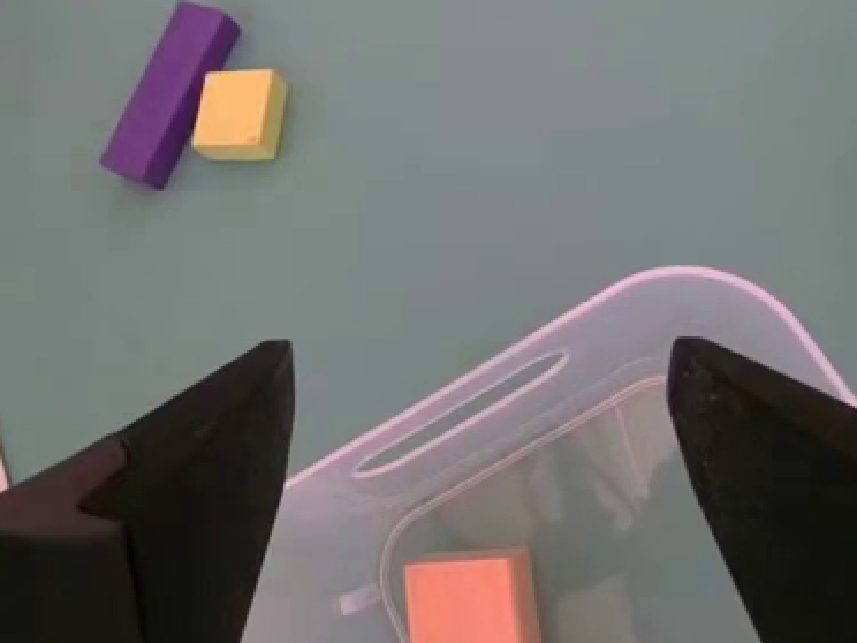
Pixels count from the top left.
[request] Could you tell me the width of the yellow cube? No need to be exact. Tell me briefly.
[reply] Just about 0.03 m.
[request] I'm wondering how far the salmon-orange block located at (473,602) is from the yellow cube located at (238,116). No need to be exact. Tell me briefly.
[reply] Best guess: 0.19 m.
[request] Do you think the yellow cube or the salmon-orange block is closer to the camera? Answer in a sentence.
[reply] That would be the salmon-orange block.
